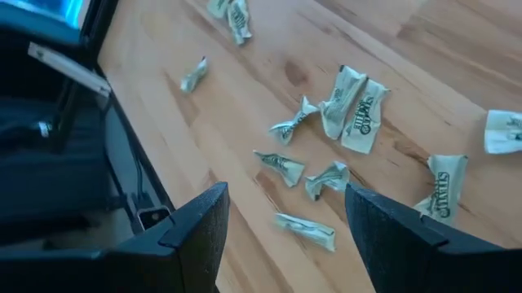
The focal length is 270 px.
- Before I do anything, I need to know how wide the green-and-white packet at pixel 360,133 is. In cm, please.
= 2.1
